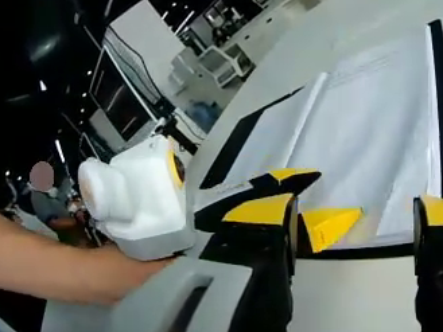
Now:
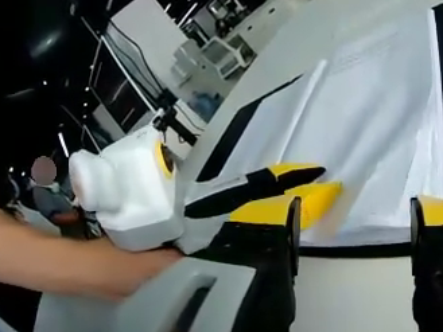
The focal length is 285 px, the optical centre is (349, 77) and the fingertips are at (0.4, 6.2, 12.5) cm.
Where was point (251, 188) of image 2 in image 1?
[254, 193]
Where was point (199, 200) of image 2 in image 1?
[206, 207]
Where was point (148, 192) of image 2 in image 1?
[161, 202]
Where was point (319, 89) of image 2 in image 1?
[320, 101]
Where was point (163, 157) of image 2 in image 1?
[176, 168]
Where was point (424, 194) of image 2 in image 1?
[427, 194]
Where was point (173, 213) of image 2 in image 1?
[185, 223]
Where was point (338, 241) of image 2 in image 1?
[341, 244]
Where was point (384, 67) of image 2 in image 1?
[383, 82]
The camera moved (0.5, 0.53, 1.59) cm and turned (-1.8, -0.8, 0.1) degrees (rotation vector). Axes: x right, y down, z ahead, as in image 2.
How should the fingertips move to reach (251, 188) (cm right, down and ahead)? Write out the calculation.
Same point in image 1: (254, 193)
Lens distortion: too large to triangulate
Depth by eye ~ 21.5 cm
Right of the camera ~ -8.2 cm
Down from the camera ~ 9.3 cm
From the fingertips = (right, down, depth) - fingertips = (-8.2, 9.3, 21.5) - (0.4, 6.2, 12.5) = (-8.6, 3.1, 9.0) cm
Between the fingers? no
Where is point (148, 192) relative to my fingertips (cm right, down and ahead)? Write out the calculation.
Same point in image 1: (161, 202)
Lens distortion: too large to triangulate
Depth by eye ~ 13.2 cm
Right of the camera ~ -12.3 cm
Down from the camera ~ 7.1 cm
From the fingertips = (right, down, depth) - fingertips = (-12.3, 7.1, 13.2) - (0.4, 6.2, 12.5) = (-12.7, 0.9, 0.7) cm
Between the fingers? no
